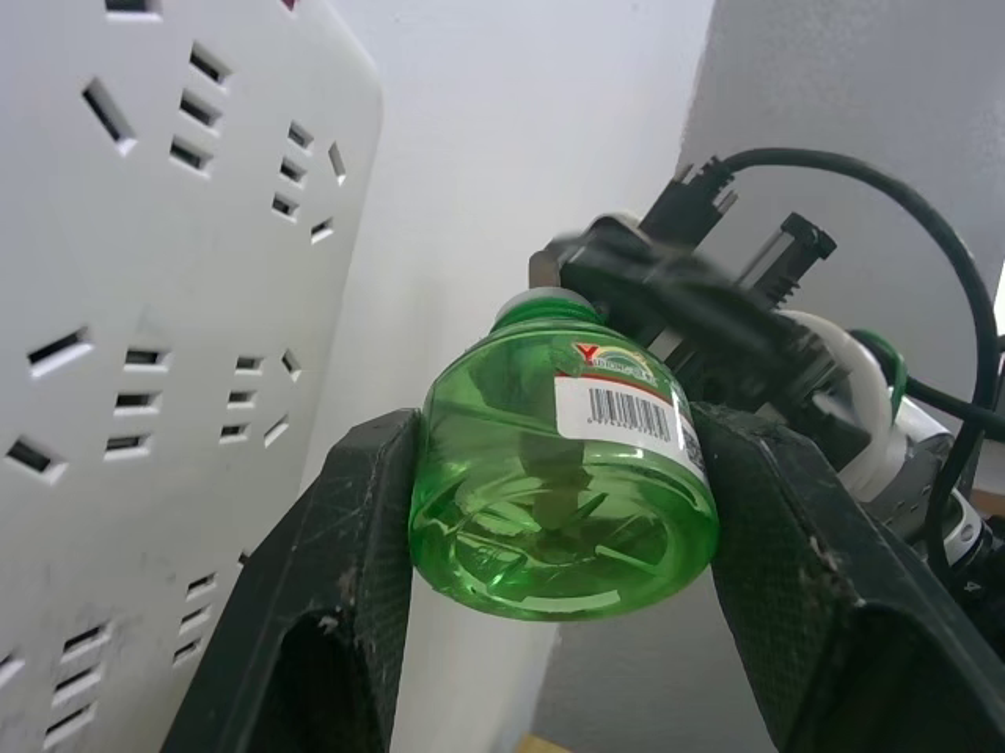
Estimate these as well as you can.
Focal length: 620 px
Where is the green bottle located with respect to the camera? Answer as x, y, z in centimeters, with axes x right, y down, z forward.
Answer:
(0.8, 1.8, 8.0)
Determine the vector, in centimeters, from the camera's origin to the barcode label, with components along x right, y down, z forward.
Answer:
(1.3, 0.5, 8.1)
